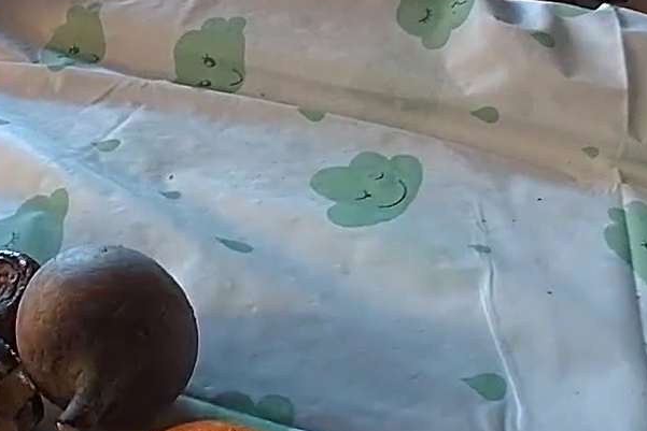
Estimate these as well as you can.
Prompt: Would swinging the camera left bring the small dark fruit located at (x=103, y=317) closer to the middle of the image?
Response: yes

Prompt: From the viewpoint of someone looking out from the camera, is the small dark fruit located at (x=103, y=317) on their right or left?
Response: left

